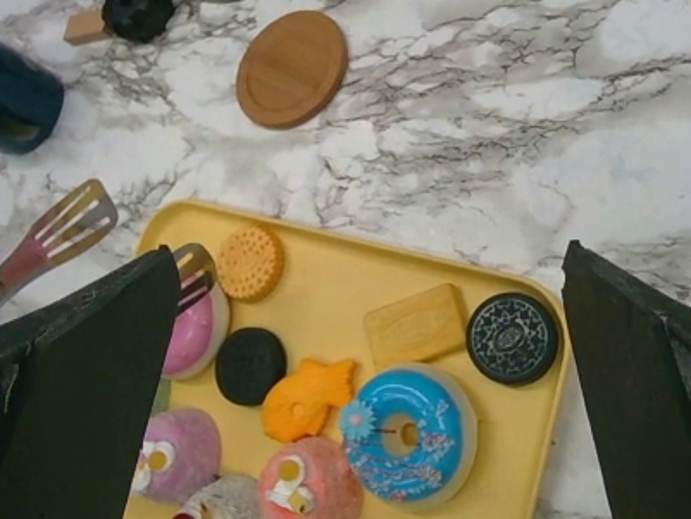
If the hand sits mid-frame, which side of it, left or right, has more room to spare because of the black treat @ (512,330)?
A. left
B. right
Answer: A
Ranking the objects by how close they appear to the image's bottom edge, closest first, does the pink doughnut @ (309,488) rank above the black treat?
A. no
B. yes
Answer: B
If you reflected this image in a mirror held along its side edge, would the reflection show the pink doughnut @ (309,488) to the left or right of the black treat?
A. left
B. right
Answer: B
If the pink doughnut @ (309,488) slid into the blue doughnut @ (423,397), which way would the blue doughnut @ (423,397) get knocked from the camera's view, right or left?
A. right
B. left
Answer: A
